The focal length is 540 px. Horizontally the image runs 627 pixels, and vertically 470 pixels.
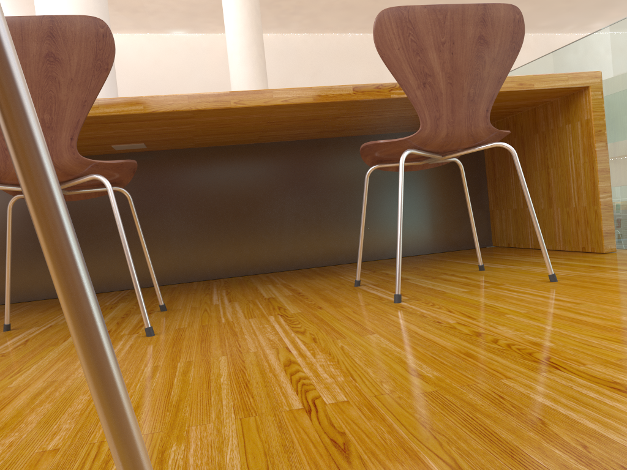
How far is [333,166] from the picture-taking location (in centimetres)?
238

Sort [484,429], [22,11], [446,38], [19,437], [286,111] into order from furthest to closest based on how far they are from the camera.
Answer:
[22,11] > [286,111] > [446,38] > [19,437] > [484,429]

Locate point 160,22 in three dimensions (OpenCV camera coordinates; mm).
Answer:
(-2032, -2819, 7193)

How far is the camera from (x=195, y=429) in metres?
0.60

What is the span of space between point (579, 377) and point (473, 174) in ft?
6.44

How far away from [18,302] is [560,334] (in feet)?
6.66

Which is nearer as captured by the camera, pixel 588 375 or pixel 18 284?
pixel 588 375

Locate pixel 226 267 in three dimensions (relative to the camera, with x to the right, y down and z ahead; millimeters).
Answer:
(-369, 136, 2297)

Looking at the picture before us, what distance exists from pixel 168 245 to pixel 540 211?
151 cm

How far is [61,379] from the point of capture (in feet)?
2.88

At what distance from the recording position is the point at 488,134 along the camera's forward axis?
1363 mm

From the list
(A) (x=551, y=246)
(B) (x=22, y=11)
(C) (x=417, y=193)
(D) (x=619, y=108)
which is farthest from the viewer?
(B) (x=22, y=11)

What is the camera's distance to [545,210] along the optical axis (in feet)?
6.90

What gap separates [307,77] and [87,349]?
814 centimetres

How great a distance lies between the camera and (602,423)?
1.66 feet

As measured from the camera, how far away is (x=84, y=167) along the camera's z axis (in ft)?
3.91

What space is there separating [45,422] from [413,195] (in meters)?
1.99

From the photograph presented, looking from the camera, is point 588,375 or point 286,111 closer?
point 588,375

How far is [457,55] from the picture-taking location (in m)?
1.30

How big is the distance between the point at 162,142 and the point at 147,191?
27 centimetres

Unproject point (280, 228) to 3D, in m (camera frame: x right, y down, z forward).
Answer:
(-0.14, -0.03, 2.34)

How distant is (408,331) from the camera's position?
97 centimetres

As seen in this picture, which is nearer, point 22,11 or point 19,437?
point 19,437
